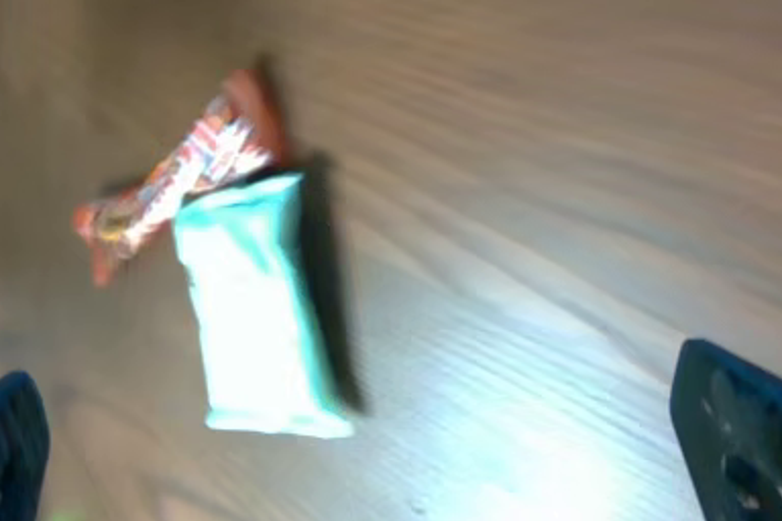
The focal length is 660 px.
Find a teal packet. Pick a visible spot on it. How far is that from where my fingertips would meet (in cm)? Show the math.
Where the fingertips would meet: at (338, 414), depth ≈ 9.5 cm
Teal packet: at (271, 389), depth ≈ 32.1 cm
Ahead = object depth - fingertip depth = 32.1 - 9.5 = 22.6 cm
Right of the fingertips ≈ -3.3 cm
Down from the fingertips ≈ 7.1 cm
Total distance = sqrt(ahead^2 + right^2 + down^2) = sqrt(22.6^2 + (-3.3)^2 + 7.1^2) = 23.9 cm
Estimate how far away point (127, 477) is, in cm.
44.3
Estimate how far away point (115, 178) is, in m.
0.430
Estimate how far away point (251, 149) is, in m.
0.334
